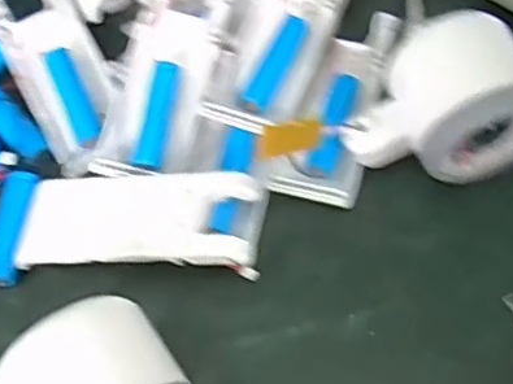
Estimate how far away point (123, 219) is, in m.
0.313
